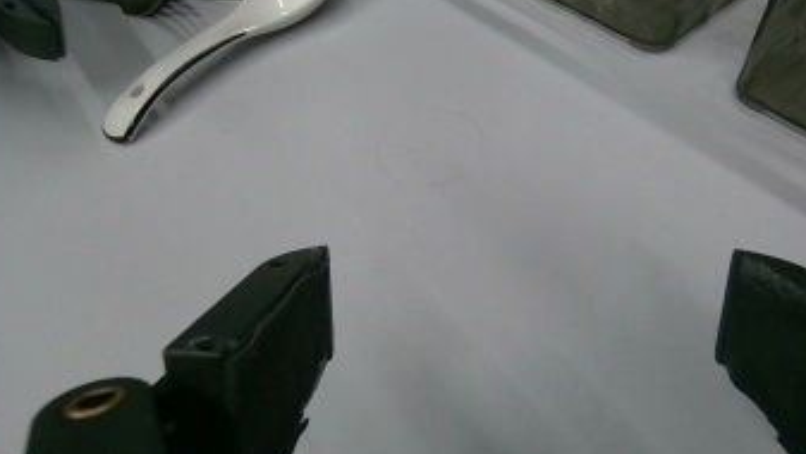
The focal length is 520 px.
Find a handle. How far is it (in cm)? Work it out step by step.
Position in the image: (125, 113)
Edge pixels: (105, 134), (233, 19)
Apparent size = √((233 − 105)² + (134 − 19)²) = 172 px
True size ≈ 7.3 cm
Depth = focal length × true size / apparent size = 520 × 7.3 / 172 = 22.1 cm
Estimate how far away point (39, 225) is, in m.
0.184
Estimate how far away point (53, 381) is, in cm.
14.7
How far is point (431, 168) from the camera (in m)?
0.182
